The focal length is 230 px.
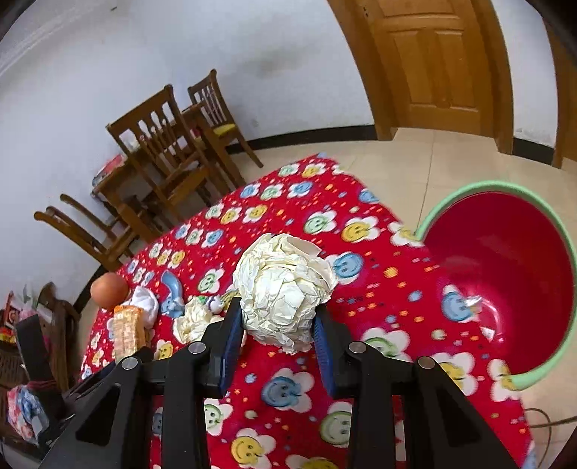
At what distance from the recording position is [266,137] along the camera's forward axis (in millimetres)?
2059

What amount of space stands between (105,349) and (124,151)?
968mm

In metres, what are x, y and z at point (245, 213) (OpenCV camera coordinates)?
(-0.064, -0.031, 0.342)

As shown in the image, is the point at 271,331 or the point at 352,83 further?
the point at 352,83

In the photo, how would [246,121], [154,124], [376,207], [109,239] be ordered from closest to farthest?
[376,207] < [154,124] < [109,239] < [246,121]

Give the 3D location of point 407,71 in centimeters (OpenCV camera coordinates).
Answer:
(80.8, -110.1, 111.2)

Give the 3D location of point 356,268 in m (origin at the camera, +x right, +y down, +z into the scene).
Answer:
(0.060, 0.029, 0.196)

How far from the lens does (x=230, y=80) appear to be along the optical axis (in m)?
1.692

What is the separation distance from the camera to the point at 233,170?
1.510 metres

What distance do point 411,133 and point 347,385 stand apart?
69.37 inches

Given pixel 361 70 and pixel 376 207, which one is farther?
pixel 361 70

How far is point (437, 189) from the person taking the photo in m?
0.960

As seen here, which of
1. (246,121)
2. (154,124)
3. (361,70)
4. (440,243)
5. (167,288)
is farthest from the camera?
(246,121)

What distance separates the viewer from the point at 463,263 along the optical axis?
306 millimetres

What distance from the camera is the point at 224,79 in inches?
66.95

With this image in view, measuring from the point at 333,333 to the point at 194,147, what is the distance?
1.333 m

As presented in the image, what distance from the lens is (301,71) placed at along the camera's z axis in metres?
1.354

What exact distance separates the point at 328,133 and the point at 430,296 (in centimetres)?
175.3

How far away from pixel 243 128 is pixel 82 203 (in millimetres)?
1813

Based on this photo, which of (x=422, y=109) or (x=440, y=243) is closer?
(x=440, y=243)

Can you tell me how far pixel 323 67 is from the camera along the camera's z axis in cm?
125.0

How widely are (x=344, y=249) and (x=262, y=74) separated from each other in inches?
72.36

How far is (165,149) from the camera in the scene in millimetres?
1034
